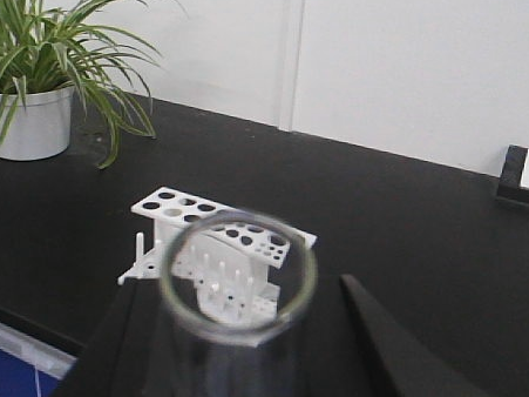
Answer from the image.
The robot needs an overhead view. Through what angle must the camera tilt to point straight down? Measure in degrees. ~62°
